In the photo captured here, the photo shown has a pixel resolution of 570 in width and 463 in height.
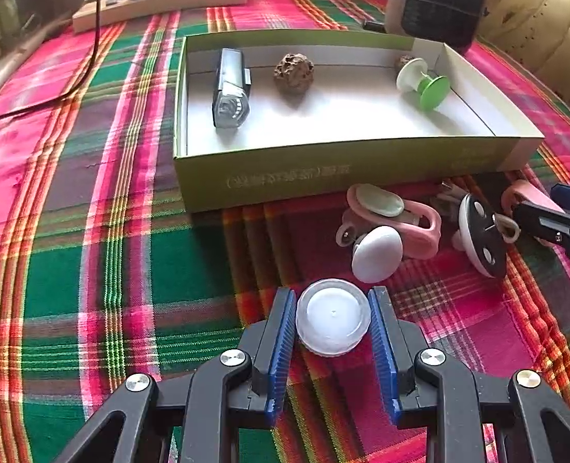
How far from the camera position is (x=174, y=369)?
4.42 inches

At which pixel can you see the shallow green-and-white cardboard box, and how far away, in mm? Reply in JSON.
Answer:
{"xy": [330, 169], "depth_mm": 147}

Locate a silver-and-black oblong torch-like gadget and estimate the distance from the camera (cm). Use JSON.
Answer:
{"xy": [229, 90], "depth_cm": 16.9}

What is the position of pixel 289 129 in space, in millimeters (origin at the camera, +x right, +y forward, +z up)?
(2, 192, 63)

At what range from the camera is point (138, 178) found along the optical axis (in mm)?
165

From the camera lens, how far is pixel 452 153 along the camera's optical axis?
157mm

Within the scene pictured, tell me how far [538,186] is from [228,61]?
0.246 meters

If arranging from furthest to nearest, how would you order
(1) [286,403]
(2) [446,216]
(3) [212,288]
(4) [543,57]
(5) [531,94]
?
(4) [543,57], (5) [531,94], (2) [446,216], (3) [212,288], (1) [286,403]

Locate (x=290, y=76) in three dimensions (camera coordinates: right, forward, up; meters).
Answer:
(0.001, 0.197, 0.103)

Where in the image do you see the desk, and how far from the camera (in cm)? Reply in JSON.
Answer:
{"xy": [70, 256], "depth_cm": 13.5}

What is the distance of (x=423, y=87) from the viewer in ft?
0.682

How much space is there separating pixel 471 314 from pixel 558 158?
21.9 cm

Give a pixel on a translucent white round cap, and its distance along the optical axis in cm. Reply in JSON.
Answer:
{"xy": [333, 317], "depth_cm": 11.0}

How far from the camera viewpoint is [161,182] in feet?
0.539

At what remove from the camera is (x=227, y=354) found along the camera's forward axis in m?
0.081

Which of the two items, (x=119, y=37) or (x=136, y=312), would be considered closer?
(x=136, y=312)

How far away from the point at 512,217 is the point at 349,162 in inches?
4.55

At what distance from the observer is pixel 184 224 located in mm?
150

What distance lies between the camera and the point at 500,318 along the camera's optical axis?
0.128 metres

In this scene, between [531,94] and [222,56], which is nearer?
[222,56]

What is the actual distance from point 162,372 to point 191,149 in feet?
0.393
